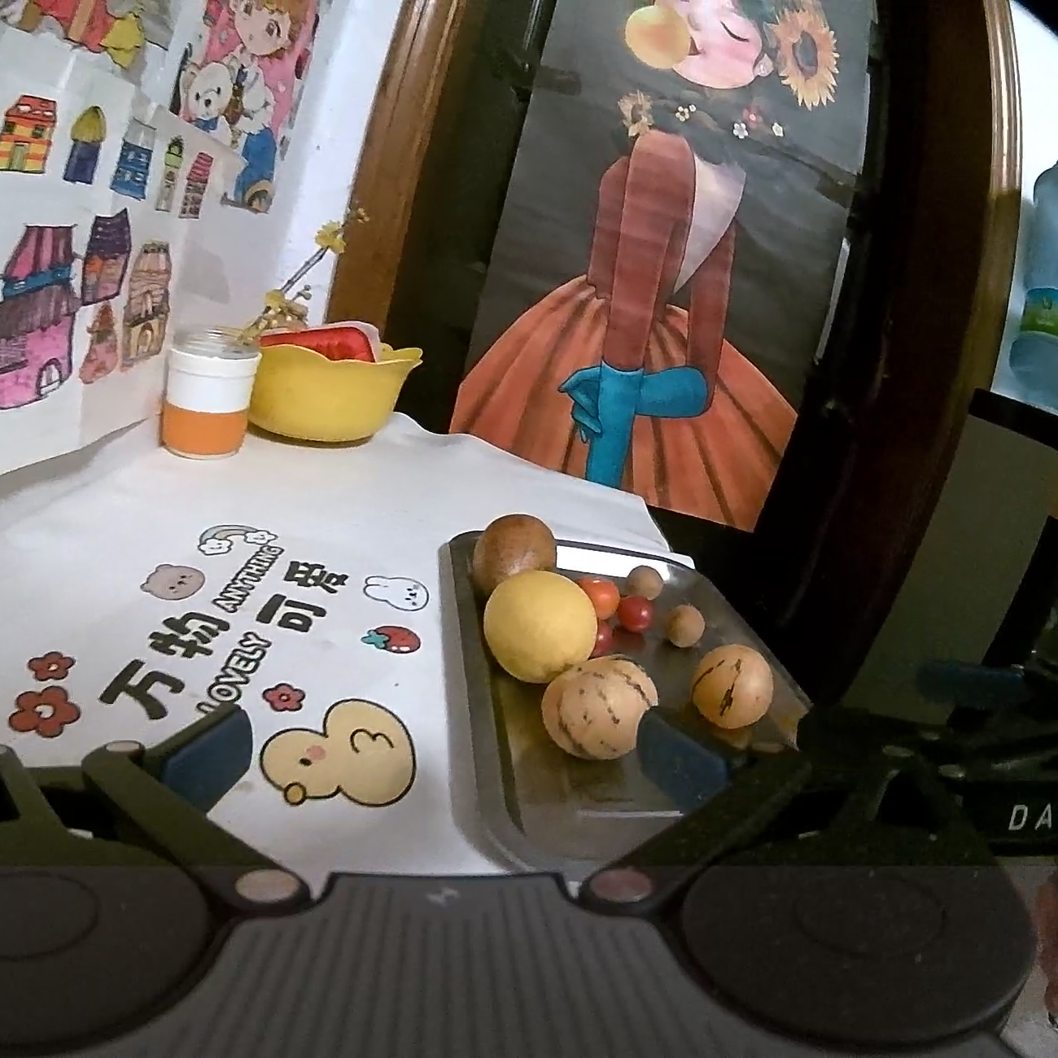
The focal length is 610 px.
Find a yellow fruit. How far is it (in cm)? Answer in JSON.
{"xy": [540, 622], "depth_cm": 28.6}
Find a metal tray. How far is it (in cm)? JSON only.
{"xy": [562, 813], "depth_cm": 22.4}
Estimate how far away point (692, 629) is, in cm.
35.7
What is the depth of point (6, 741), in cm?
17.9
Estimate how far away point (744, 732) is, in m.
0.291
